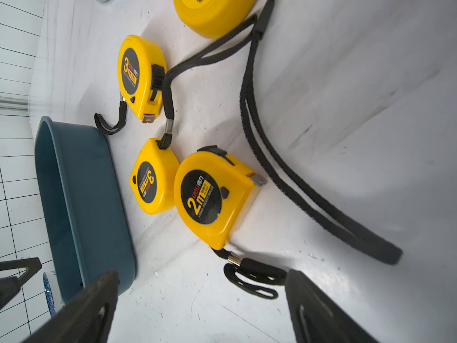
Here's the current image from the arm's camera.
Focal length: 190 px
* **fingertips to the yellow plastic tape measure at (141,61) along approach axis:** 4.5 inches
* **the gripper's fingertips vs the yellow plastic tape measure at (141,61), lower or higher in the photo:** lower
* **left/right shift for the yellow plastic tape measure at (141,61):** left 2.0 inches
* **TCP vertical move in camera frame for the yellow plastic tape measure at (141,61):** up
